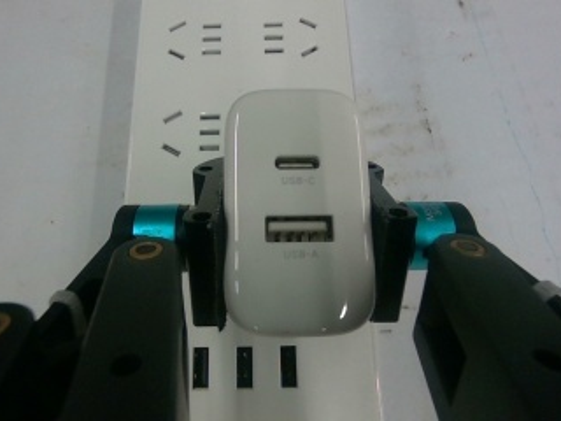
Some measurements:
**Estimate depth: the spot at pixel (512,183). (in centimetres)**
approximately 17.6cm

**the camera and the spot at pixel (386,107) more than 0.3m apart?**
no

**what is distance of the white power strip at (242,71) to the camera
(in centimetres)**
approximately 15.0cm

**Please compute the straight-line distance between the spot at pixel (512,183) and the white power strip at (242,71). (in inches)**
approximately 5.0in

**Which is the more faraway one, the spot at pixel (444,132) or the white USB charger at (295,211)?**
the spot at pixel (444,132)

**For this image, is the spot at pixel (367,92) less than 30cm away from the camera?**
yes

